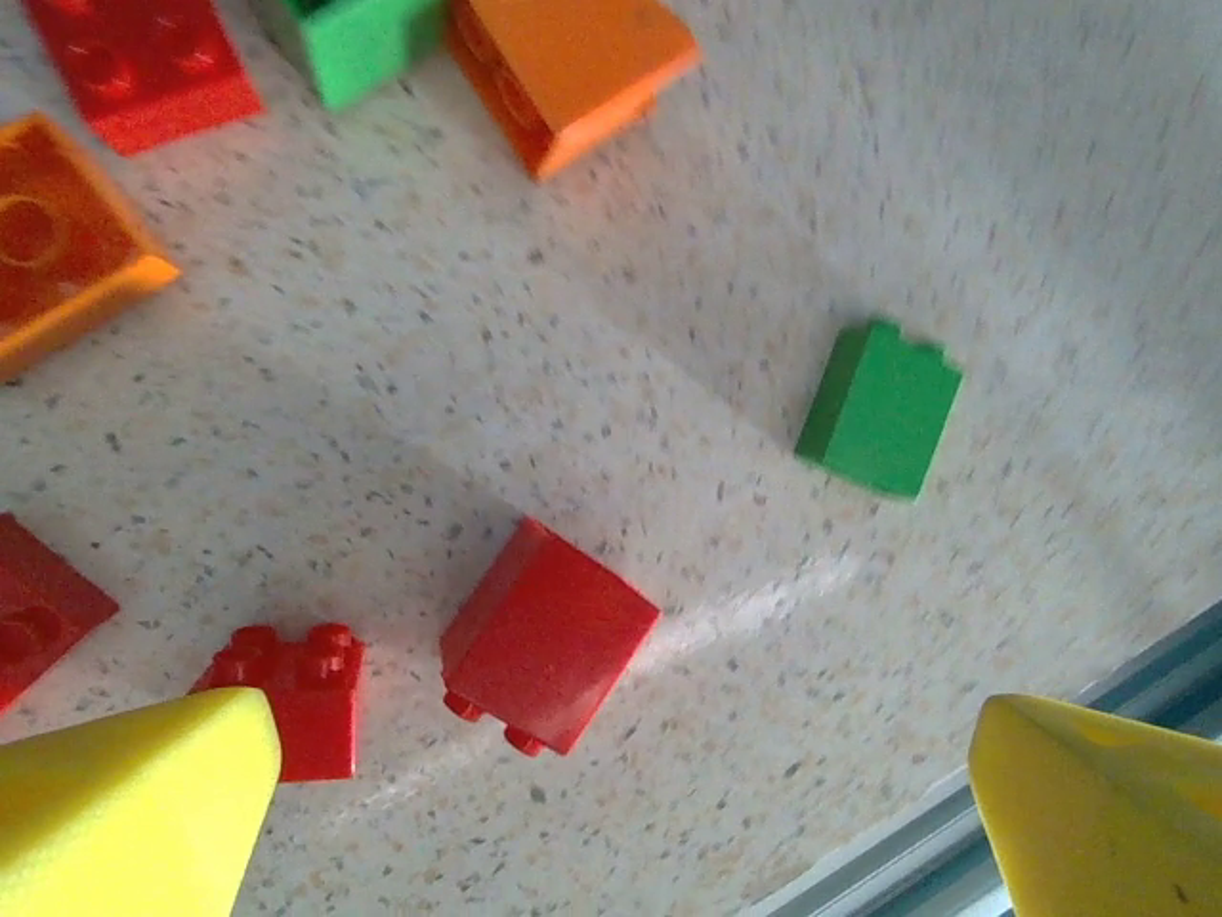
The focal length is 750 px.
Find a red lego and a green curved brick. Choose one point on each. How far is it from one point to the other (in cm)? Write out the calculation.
Red lego: pixel (548, 629), depth ≈ 15.8 cm
Green curved brick: pixel (884, 396), depth ≈ 19.4 cm
Offset across the image ≈ 10.0 cm
Depth offset = 19.4 - 15.8 = 3.6 cm
Total distance = √(offset across the image² + depth offset²) = √(10.0² + 3.6²) = 10.6 cm
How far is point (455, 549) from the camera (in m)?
0.183
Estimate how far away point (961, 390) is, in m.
0.217
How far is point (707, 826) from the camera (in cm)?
20.6
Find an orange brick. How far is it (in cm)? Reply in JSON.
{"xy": [79, 256], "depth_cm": 14.0}
